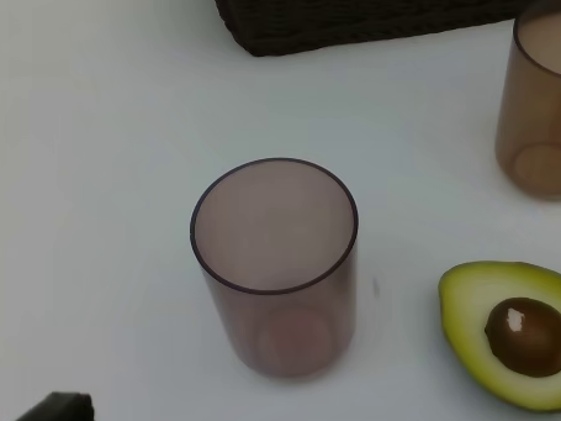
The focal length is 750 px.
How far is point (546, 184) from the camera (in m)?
0.42
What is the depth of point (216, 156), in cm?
47.4
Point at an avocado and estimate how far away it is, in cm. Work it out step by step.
Pixel: (532, 335)
Edges: (530, 264), (530, 409)
Apparent size = 409 − 264 = 145 px
Physical size ≈ 7.2 cm
Depth = focal length × physical size / apparent size = 750 × 7.2 / 145 = 37.2 cm
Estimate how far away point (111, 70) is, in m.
0.52
